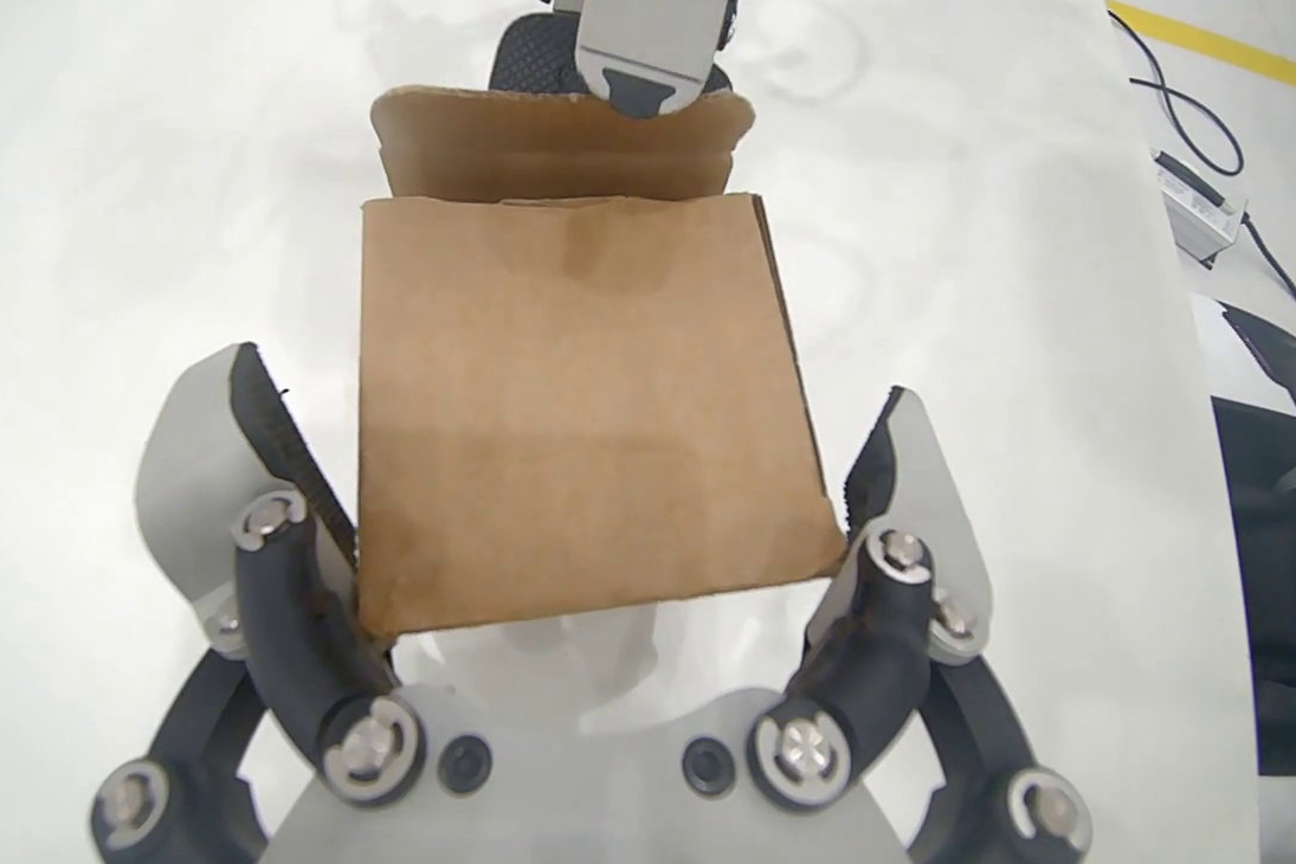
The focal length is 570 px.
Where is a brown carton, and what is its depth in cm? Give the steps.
Location: (582, 406)
Edge pixels: (361, 367), (783, 313)
Size in the image = √((783 - 361)² + (367 - 313)²) = 425 px
Physical size ≈ 8.2 cm
Depth = focal length × physical size / size in the image = 570 × 8.2 / 425 = 11.0 cm
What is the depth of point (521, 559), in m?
0.090
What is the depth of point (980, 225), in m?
0.231
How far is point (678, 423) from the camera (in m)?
0.101
